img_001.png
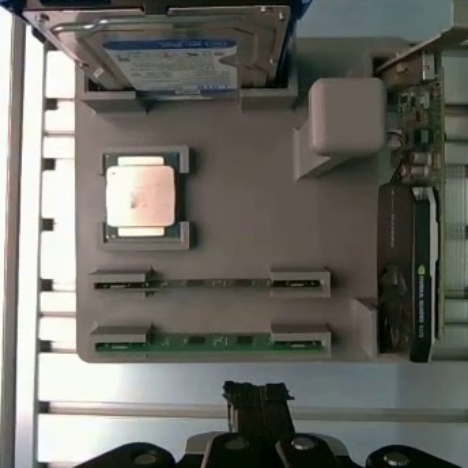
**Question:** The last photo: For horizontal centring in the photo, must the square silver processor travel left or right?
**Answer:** Right.

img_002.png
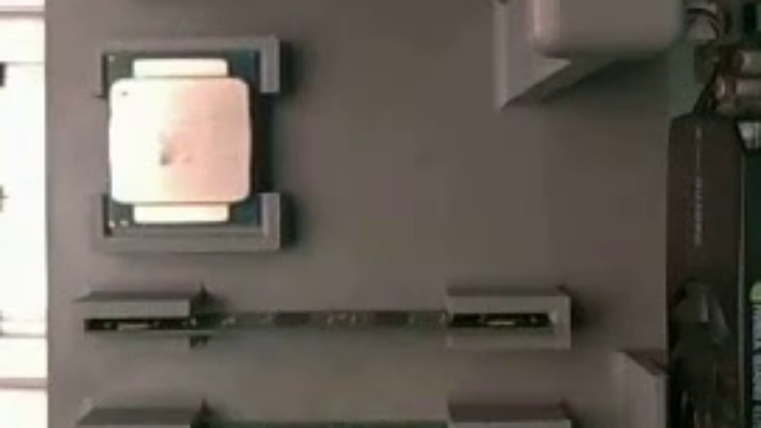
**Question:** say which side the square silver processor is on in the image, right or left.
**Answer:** Left.

